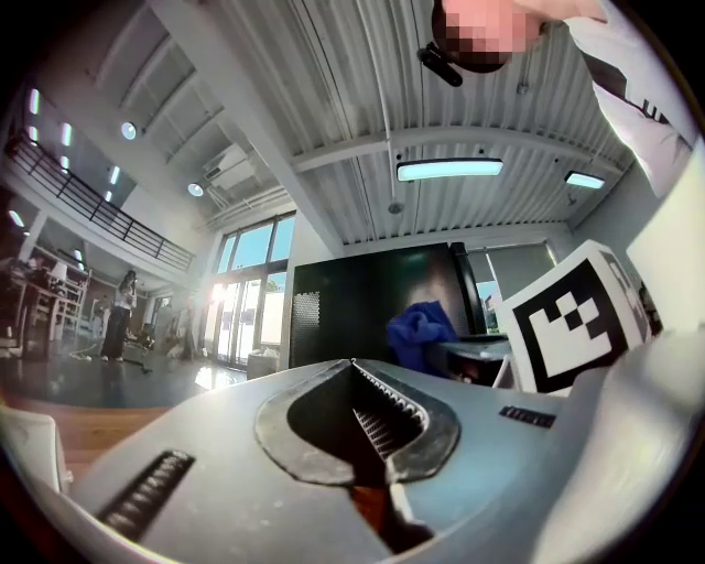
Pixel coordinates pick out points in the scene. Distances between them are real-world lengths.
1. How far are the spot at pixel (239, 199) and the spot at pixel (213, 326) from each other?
4.2 meters
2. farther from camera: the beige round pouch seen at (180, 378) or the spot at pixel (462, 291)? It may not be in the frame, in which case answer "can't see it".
can't see it
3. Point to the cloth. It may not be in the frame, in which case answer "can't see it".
(421, 332)
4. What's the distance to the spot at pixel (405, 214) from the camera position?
2.6 meters
